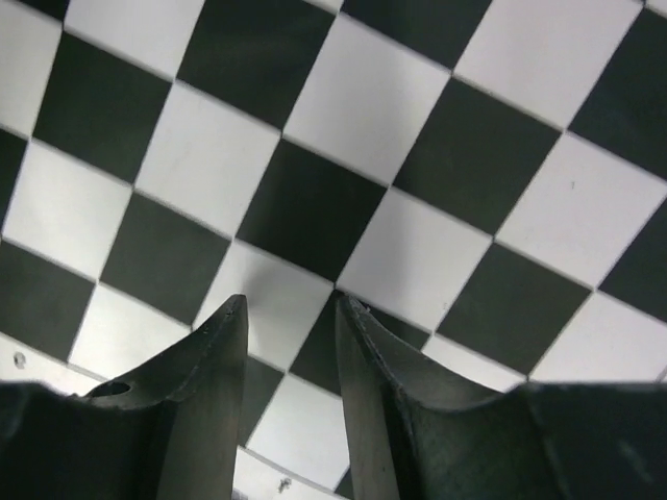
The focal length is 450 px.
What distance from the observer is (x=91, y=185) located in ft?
0.462

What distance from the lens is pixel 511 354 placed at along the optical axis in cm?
15.7

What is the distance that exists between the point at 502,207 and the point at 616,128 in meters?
0.038

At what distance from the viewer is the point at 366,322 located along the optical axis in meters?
0.115

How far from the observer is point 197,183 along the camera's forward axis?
0.461 ft

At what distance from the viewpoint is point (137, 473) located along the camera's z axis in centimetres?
5.5

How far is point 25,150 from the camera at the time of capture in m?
0.138

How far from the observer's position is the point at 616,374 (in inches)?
6.25

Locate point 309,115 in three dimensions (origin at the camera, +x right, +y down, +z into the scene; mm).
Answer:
(-8, -41, 135)

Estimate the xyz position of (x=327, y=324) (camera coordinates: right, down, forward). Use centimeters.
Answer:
(-0.2, 2.5, 15.4)

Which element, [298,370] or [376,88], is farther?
[298,370]

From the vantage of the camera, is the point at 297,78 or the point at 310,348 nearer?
the point at 297,78

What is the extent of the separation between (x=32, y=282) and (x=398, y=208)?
5.08 inches

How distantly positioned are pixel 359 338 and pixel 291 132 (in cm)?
6.7

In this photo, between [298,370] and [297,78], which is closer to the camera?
[297,78]

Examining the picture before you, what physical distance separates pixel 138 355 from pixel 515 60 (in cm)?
15.5

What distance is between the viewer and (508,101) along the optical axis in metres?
0.135

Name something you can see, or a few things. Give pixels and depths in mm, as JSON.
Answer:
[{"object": "mat", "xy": [376, 156], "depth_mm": 139}]
